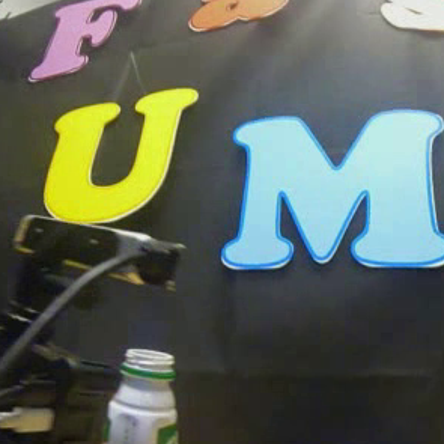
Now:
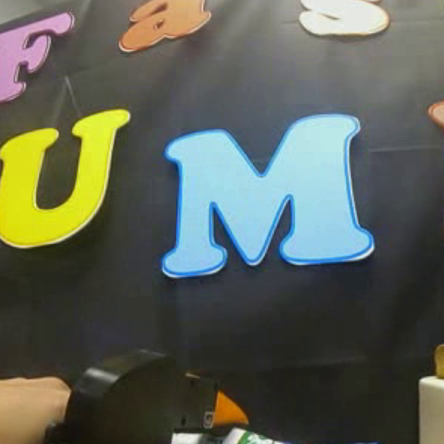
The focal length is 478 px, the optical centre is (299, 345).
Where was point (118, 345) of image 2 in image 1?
[166, 336]
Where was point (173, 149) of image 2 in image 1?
[242, 134]
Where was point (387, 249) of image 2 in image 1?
out of view
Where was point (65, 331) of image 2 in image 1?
[111, 317]
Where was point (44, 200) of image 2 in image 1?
[100, 177]
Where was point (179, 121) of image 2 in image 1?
[250, 105]
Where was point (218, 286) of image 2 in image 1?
[282, 282]
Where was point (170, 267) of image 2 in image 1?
[231, 257]
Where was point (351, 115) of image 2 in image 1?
[434, 113]
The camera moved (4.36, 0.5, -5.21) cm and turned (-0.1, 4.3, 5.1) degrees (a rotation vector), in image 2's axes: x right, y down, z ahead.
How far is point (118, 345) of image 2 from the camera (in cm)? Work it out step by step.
Same point in image 1: (166, 336)
Lens distortion: too large to triangulate
Estimated depth ≈ 79.0 cm
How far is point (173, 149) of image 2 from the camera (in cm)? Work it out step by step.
Same point in image 1: (242, 134)
Lens distortion: too large to triangulate
Estimated depth ≈ 81.5 cm
